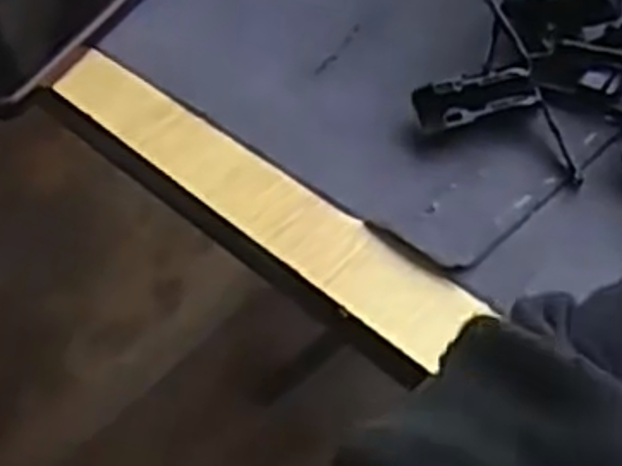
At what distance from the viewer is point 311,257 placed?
39.2 cm

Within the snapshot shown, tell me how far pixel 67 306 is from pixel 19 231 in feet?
0.35

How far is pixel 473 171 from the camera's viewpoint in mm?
406

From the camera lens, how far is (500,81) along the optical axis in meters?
0.41

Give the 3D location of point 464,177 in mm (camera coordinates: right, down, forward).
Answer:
(57, -20, 404)

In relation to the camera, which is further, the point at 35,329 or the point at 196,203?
the point at 35,329

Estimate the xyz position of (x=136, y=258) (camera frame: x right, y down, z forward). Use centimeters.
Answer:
(-13.3, 1.9, 83.9)

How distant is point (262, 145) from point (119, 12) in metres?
0.10

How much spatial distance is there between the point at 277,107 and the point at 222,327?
21.35 inches

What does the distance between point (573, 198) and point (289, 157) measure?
0.351 feet

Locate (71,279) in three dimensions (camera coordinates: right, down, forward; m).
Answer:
(-0.173, 0.033, 0.796)

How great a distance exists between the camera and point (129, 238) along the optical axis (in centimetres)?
81.4

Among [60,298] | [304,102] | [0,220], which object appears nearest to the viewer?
[304,102]

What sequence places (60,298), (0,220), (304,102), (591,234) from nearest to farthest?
(591,234), (304,102), (0,220), (60,298)

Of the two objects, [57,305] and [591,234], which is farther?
[57,305]

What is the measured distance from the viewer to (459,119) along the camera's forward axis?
408 millimetres

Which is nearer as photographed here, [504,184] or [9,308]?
[504,184]

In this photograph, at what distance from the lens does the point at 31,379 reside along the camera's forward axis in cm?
84.3

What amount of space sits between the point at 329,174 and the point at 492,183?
0.200ft

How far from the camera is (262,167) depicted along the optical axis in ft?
1.37

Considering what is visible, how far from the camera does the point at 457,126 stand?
0.41 meters

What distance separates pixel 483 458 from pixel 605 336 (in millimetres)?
35

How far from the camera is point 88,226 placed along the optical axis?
2.528ft
